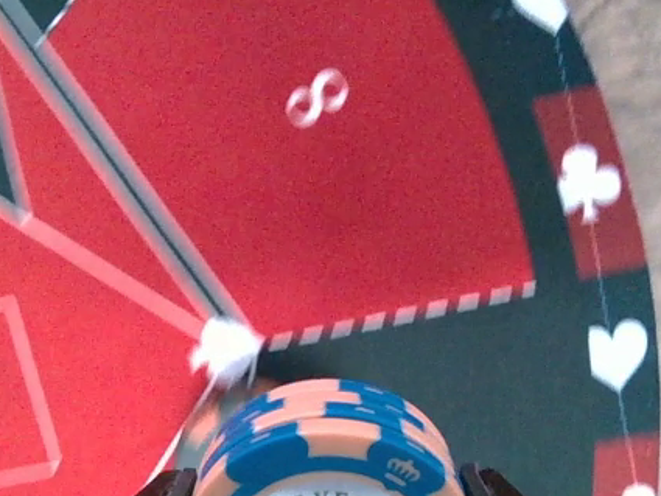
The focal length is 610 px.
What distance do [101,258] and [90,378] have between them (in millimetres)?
31

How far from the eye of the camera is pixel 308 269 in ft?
0.48

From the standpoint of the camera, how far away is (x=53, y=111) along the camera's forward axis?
0.15 meters

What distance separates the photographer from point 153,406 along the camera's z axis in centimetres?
15.0

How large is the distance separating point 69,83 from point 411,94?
0.08 m

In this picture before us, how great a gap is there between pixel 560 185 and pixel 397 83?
0.04 metres

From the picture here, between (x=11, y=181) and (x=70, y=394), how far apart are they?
0.06 metres

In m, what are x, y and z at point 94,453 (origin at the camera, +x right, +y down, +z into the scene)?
(-0.061, 0.053, 0.152)

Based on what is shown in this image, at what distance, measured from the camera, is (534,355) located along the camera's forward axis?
0.14 metres

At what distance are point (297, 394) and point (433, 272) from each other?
67mm

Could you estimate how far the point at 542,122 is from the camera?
14.1 cm

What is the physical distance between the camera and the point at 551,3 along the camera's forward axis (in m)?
0.14

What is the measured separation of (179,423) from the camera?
150 mm

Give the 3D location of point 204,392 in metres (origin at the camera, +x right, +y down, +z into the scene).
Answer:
(-0.032, 0.036, 0.149)

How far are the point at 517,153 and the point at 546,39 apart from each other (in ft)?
0.09

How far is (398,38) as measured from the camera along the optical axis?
142 millimetres

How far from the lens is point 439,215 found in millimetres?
144

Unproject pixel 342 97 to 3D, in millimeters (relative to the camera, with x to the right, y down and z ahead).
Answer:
(3, -35, 143)
